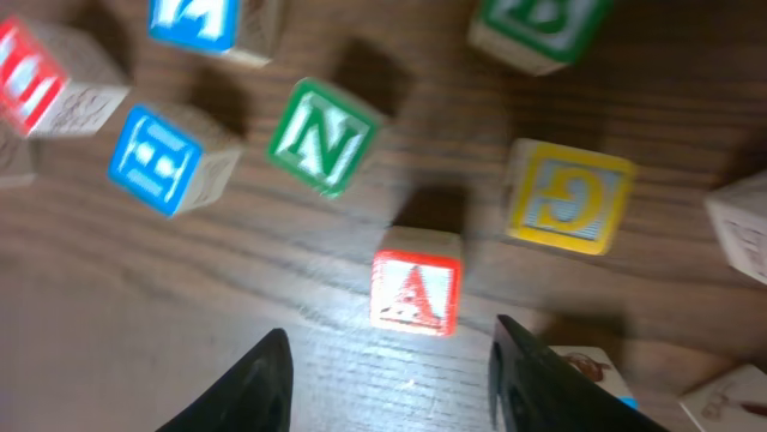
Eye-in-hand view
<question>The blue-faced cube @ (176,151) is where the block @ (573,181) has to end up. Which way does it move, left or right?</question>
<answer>left</answer>
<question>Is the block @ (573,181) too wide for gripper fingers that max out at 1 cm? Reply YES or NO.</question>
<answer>YES</answer>
